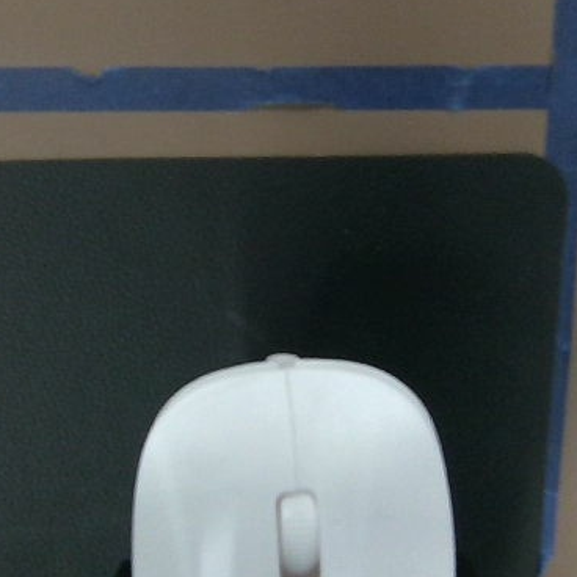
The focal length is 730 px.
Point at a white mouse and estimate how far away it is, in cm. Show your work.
Position in the image: (292, 537)
Opposite edges: (134, 530), (452, 530)
Apparent span = 452 - 134 = 318 px
Physical span ≈ 6.0 cm
Depth = focal length * physical span / apparent span = 730 * 6.0 / 318 = 13.8 cm
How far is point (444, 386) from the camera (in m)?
0.182
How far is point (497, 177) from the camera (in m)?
0.172
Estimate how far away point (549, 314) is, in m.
0.179
